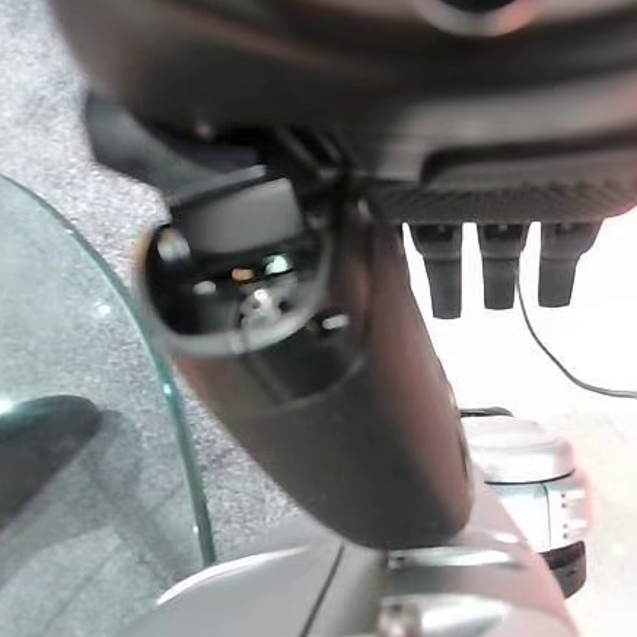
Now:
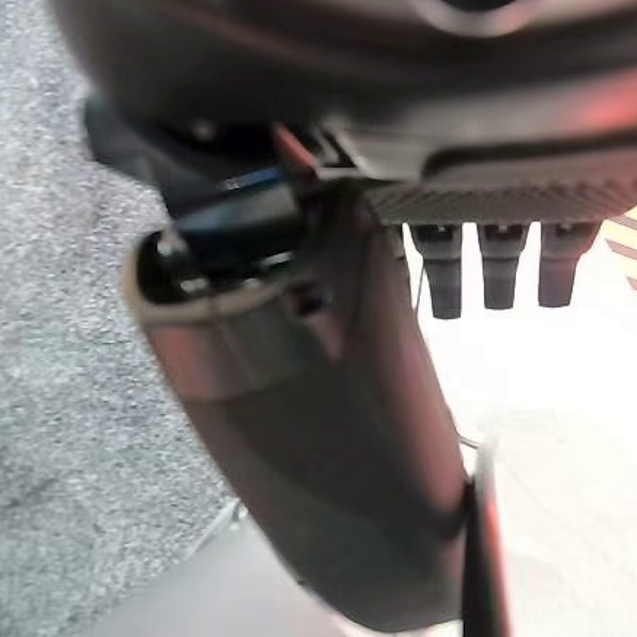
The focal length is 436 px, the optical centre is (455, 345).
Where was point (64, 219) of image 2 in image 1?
hidden
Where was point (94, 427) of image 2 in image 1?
hidden
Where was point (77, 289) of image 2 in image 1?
hidden
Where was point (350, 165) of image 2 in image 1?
on the gripper
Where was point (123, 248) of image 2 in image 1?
hidden
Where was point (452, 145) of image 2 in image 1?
on the gripper
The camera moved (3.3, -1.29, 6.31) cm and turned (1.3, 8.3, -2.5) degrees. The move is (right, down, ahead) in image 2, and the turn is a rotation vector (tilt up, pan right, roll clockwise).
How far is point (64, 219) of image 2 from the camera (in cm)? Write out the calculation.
Same point in image 1: hidden, so can't triangulate
Depth by eye: about 49.5 cm
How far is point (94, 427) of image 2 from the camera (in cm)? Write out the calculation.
Same point in image 1: hidden, so can't triangulate
Depth by eye: about 51.7 cm
